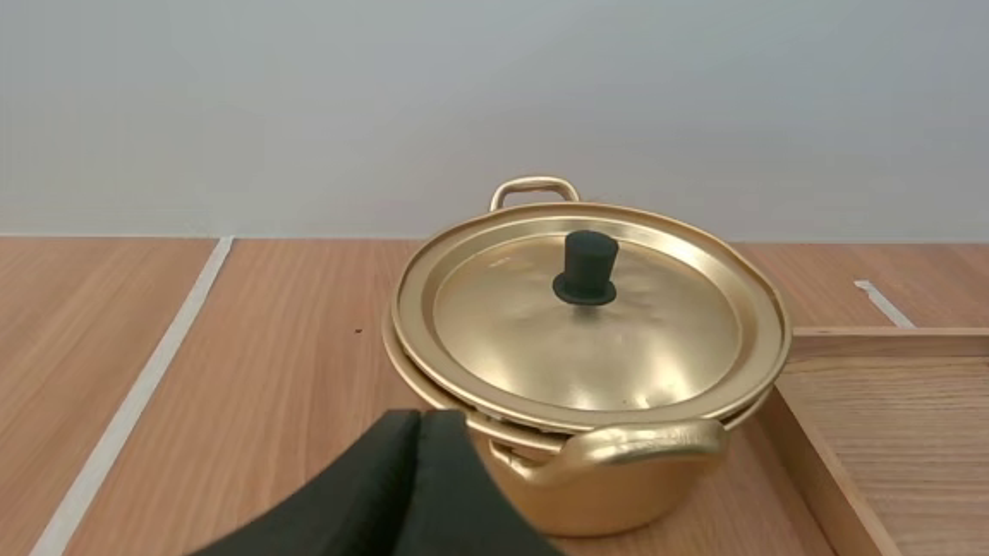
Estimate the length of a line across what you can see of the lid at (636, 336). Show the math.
Real span ≈ 16.3 cm
Edge pixels: (414, 257), (770, 384)
Apparent span = √((770 − 414)² + (384 − 257)²) = 378 px
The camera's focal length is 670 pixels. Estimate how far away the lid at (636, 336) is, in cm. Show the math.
Distance from the camera = focal length × real span / apparent span = 670 × 16.3 / 378 = 28.9 cm
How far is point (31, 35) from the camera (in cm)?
40.2
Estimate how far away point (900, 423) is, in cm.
32.7
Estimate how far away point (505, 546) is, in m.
0.07
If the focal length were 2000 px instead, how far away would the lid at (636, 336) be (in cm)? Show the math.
Distance from the camera = focal length × real span / apparent span = 2000 × 16.3 / 378 = 86.2 cm
